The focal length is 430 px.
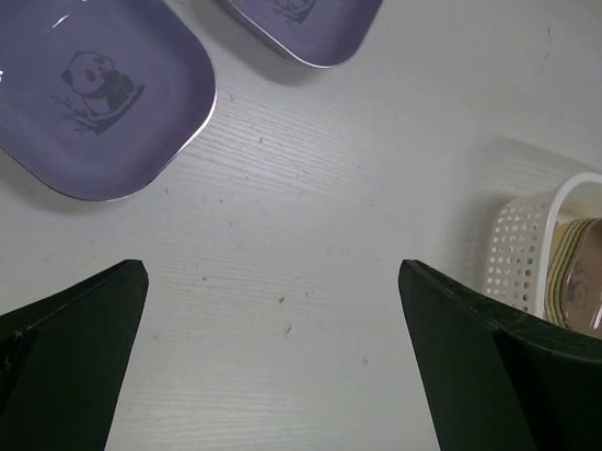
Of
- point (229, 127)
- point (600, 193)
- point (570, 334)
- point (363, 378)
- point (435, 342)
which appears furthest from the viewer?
point (600, 193)

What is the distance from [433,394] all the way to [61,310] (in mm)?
99

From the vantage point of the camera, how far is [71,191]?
0.27 metres

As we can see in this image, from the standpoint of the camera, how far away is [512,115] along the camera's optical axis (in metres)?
0.50

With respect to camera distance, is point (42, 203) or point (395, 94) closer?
point (42, 203)

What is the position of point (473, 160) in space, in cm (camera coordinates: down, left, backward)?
(-7.1, -18.7, -46.9)

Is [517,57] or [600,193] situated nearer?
[600,193]

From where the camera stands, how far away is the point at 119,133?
301 mm

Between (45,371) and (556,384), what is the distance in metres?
0.10

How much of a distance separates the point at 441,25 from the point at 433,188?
17.2cm

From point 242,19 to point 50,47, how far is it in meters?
0.14

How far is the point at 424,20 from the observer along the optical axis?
436 millimetres

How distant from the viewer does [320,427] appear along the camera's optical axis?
380mm

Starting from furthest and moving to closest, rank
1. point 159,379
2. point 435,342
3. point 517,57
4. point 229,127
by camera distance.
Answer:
point 517,57 > point 229,127 > point 159,379 > point 435,342

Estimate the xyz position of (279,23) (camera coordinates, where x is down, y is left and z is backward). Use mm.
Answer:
(-171, 18, -360)

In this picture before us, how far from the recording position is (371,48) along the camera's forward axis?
406 mm

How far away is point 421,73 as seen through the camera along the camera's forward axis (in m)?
0.43

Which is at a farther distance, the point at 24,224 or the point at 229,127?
the point at 229,127

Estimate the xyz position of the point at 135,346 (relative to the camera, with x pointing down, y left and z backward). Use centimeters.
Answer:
(8.8, 12.1, -30.8)

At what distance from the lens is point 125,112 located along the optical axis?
30.3 centimetres

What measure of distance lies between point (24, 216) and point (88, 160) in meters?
0.06

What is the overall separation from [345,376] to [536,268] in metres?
0.20

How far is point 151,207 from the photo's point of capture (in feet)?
1.03
